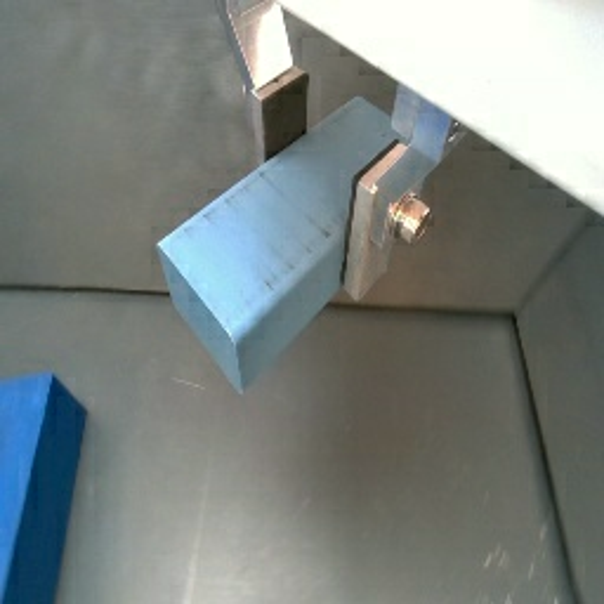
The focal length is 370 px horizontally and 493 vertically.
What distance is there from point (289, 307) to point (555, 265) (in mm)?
289

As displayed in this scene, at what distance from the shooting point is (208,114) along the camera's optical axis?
322 millimetres

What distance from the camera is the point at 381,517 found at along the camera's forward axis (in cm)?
26.2

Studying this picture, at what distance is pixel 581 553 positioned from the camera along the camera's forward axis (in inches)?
9.19

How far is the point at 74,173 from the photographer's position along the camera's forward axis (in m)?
0.343

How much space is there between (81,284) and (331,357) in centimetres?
25.4

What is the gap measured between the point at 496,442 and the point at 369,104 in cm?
22.2

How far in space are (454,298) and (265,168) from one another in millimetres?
240

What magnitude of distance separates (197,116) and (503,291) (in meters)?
0.292

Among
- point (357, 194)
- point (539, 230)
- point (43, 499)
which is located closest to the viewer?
point (357, 194)

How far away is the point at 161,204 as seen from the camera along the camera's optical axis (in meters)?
0.341

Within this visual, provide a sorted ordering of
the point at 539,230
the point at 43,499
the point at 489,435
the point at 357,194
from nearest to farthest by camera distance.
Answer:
the point at 357,194 < the point at 43,499 < the point at 489,435 < the point at 539,230

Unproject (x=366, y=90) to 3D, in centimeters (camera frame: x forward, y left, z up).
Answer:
(30.2, -5.9, 13.2)

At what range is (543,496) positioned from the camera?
0.262 meters

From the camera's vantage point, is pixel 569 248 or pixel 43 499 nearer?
pixel 43 499

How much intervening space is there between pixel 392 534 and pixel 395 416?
0.067 m

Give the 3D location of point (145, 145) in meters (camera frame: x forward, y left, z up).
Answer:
(0.332, 0.135, 0.108)

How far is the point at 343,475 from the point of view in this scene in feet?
0.909

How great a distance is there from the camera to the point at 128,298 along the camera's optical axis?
365mm

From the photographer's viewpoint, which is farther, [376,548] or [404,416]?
[404,416]

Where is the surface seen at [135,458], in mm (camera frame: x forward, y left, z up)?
(291, 126, -92)

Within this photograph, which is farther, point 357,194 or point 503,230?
point 503,230

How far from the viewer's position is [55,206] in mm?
351
